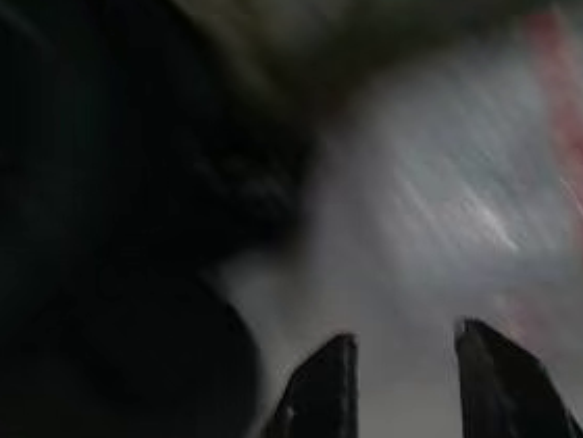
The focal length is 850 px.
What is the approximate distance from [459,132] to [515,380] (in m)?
0.713

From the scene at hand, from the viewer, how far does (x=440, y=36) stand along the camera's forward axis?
31.71 inches

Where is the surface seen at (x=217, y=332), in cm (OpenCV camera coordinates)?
(-8.2, 12.8, 95.4)

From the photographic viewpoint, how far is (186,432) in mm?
913

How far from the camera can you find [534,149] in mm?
766

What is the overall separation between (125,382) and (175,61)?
38.8 centimetres

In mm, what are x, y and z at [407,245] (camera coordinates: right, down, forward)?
(105, 24, 761)

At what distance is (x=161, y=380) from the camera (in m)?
0.953

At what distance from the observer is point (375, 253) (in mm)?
773

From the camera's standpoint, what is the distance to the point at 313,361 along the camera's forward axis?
0.341 feet

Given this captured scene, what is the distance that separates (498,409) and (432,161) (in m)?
0.705

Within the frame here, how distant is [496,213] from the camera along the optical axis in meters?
0.755

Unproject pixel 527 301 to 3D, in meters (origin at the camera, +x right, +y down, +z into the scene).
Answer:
(0.212, 0.074, 0.749)

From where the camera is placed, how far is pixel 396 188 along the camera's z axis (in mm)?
763

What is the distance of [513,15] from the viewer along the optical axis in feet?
2.683

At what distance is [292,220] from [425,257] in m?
0.193

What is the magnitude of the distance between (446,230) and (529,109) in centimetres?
14.0
